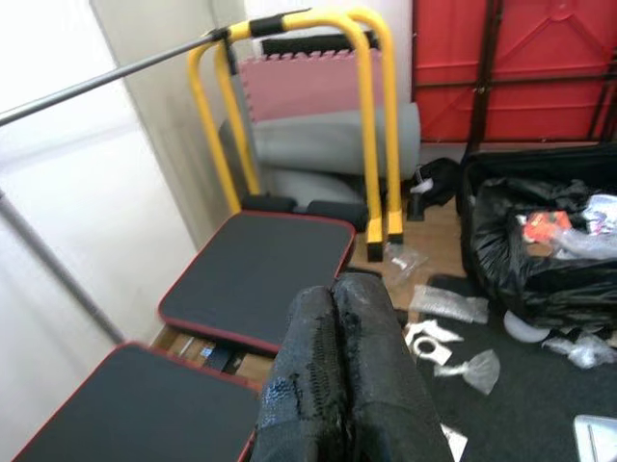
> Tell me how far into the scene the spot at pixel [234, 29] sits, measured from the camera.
1039 mm
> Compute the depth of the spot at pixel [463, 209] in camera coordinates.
1117 mm
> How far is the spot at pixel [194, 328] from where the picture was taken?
598 mm
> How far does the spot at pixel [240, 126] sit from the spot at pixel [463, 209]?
735 mm
